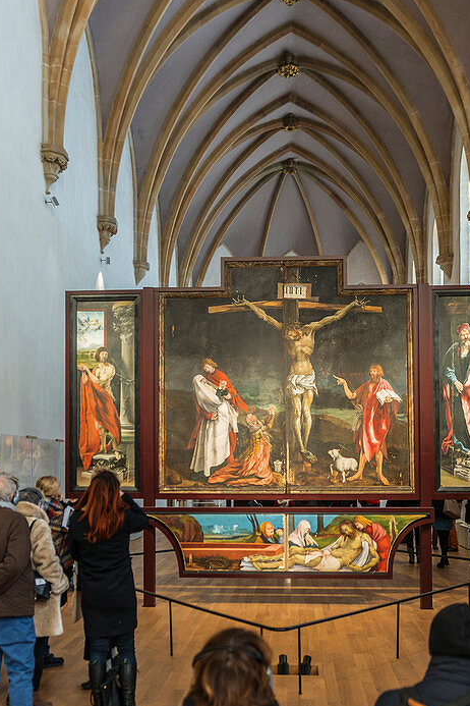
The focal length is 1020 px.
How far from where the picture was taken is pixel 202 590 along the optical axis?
460 inches

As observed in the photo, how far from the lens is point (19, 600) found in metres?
5.66

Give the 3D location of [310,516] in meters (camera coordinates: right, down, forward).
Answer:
(0.81, 1.73, 10.99)

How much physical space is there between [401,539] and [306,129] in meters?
20.5

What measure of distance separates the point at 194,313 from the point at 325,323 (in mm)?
1466

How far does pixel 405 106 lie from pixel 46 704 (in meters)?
18.3

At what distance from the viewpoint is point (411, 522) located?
10823 mm

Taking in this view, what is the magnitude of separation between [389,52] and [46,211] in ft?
33.4

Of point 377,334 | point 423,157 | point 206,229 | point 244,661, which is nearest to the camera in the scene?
point 244,661

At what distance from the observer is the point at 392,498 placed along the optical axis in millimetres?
11254

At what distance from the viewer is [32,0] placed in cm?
1463

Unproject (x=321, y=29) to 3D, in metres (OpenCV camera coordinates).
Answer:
(2.04, -7.60, 23.42)

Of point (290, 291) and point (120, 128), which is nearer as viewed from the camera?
point (290, 291)

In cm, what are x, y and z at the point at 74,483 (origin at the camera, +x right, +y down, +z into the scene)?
(-176, 142, 1141)

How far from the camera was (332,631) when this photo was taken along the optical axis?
926 centimetres

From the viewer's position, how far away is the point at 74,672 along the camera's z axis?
7.70 m

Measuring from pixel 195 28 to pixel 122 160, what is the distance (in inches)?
135

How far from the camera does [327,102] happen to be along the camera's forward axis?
27.6 m

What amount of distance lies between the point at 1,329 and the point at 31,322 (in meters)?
1.42

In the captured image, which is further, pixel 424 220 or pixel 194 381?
pixel 424 220

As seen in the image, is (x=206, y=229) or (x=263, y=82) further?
(x=206, y=229)

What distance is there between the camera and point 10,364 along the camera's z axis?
44.4ft

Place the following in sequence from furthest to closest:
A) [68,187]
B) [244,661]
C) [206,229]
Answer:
[206,229] > [68,187] > [244,661]
